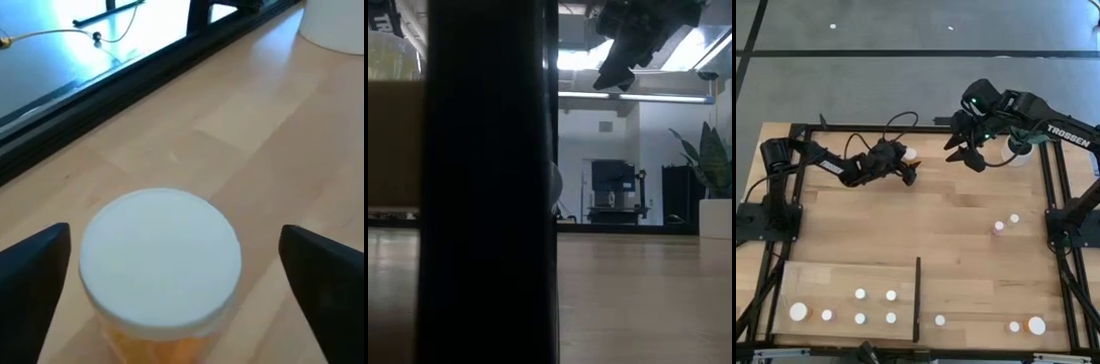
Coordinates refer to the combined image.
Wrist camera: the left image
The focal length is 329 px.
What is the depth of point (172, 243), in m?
0.094
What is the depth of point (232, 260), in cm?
9.1
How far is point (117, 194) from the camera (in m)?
0.194
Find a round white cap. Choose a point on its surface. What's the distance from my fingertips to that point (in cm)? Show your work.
Where the fingertips would meet: pixel (175, 242), depth ~ 11.0 cm
Round white cap: pixel (162, 265), depth ~ 8.9 cm
Ahead = object depth - fingertip depth = 8.9 - 11.0 = -2.1 cm
Right of the fingertips ~ -0.6 cm
Down from the fingertips ~ 0.3 cm
Straight-line distance = sqrt(ahead**2 + right**2 + down**2) = sqrt((-2.1)**2 + (-0.6)**2 + 0.3**2) = 2.2 cm
